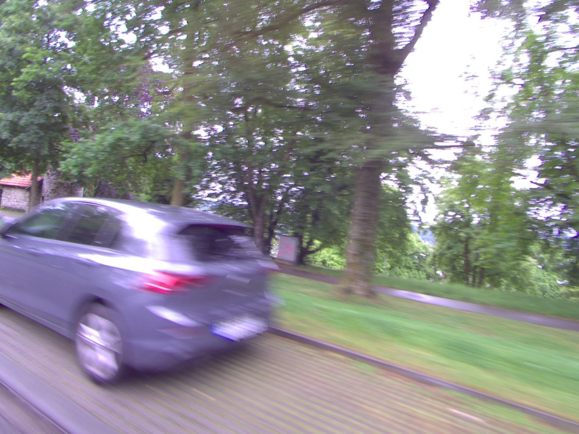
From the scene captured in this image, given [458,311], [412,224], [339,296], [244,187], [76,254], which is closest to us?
[76,254]

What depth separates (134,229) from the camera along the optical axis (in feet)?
9.87

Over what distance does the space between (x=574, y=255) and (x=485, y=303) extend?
1031cm

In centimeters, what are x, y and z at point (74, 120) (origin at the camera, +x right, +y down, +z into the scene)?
(-1103, -476, 1858)

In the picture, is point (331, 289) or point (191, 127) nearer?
point (191, 127)

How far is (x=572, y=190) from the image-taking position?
18.6 m

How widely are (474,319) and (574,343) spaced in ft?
6.69

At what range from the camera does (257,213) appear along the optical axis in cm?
1856

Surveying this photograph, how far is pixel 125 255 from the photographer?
2895 millimetres

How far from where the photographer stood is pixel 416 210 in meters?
20.2

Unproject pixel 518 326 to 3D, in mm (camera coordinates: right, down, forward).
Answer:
(5996, 2756, 9231)

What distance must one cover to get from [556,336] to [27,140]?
19148 millimetres

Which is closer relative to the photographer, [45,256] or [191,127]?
[45,256]

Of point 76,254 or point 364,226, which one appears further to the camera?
point 364,226

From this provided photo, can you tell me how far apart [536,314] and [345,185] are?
9.77m

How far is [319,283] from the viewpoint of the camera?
12.7 m

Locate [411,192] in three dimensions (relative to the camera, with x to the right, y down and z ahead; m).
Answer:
(6.54, -1.23, 19.01)

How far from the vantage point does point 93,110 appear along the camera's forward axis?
16.6m

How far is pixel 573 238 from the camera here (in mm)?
21091

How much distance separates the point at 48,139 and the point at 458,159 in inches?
693

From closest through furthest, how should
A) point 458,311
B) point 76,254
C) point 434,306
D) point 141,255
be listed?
point 141,255 < point 76,254 < point 458,311 < point 434,306

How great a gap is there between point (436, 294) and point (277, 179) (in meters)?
8.55

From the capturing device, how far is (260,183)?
1851cm
